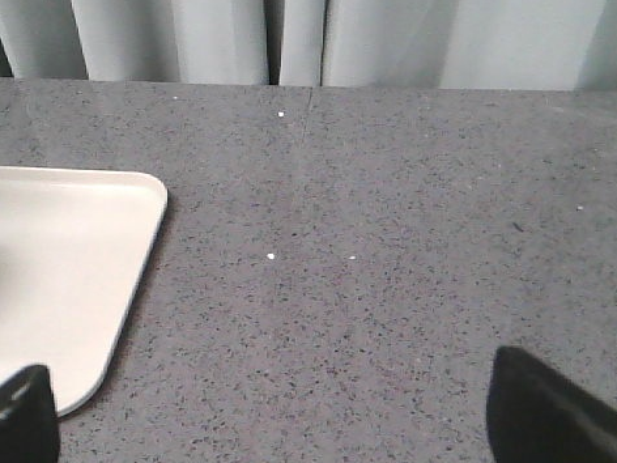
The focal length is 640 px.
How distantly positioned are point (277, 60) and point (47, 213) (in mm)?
271

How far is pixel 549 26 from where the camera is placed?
0.584 meters

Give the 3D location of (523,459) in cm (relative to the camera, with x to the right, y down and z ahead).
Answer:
(3.3, 3.6, 10.4)

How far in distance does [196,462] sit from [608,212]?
341 mm

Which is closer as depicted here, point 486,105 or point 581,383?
point 581,383

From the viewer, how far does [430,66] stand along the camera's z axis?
64.1 cm

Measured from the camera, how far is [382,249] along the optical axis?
18.23 inches

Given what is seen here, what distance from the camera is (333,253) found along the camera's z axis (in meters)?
0.460

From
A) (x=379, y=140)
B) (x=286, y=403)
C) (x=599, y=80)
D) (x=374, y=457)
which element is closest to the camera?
(x=374, y=457)

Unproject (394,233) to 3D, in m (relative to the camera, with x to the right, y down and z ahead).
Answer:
(0.062, 0.001, 0.474)

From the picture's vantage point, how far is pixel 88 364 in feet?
1.279

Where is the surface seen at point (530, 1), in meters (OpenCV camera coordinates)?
(0.191, -0.199, 0.576)

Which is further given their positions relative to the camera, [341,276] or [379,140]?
[379,140]

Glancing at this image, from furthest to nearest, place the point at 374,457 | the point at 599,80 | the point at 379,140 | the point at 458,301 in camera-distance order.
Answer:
1. the point at 599,80
2. the point at 379,140
3. the point at 458,301
4. the point at 374,457

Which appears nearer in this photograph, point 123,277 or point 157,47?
point 123,277

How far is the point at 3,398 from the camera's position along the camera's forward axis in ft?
0.312

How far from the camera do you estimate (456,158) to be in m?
0.537

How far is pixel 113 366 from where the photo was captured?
0.390 m

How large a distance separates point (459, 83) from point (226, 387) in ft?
1.354

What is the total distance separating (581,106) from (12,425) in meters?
0.587

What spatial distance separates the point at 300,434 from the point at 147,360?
10.6 cm

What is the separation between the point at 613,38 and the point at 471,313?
32.6cm

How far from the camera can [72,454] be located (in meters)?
0.350
